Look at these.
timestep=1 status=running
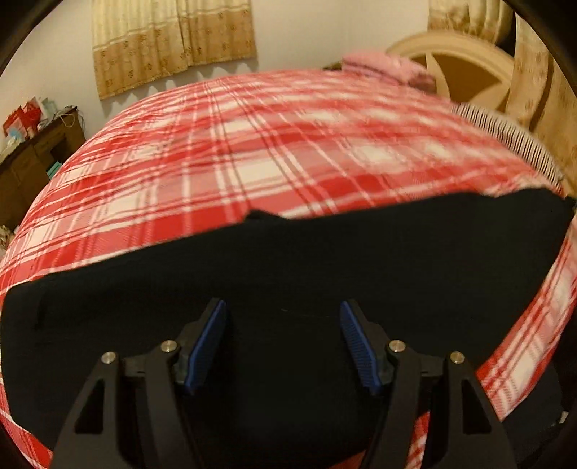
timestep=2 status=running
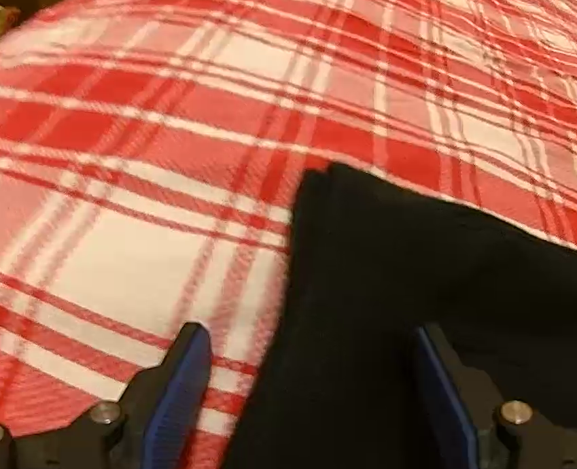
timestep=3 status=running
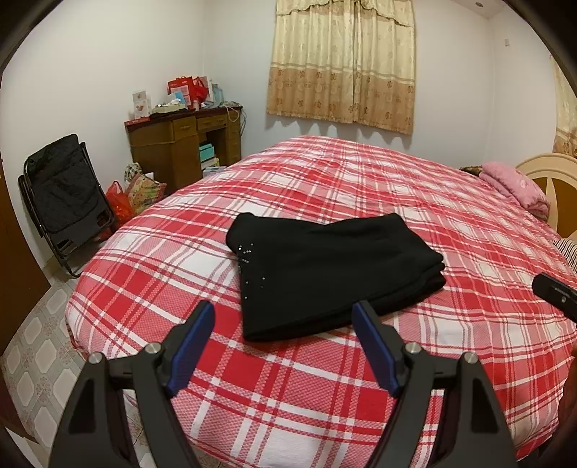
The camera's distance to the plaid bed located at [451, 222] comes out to 0.436 m.
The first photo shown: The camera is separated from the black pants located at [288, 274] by 0.139 m.
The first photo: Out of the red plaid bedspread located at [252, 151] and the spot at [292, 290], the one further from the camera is the red plaid bedspread located at [252, 151].
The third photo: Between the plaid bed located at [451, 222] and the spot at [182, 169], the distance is 1.770 m.
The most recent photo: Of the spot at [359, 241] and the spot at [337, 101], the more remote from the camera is the spot at [337, 101].
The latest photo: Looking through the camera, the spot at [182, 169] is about 1.580 m away.
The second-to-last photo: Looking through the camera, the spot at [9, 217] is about 0.135 m away.
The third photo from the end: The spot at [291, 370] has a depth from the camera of 0.103 m.
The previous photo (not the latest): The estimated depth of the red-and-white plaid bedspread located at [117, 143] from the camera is 0.170 m.
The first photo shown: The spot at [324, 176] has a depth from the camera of 0.224 m.
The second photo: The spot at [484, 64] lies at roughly 0.323 m from the camera.
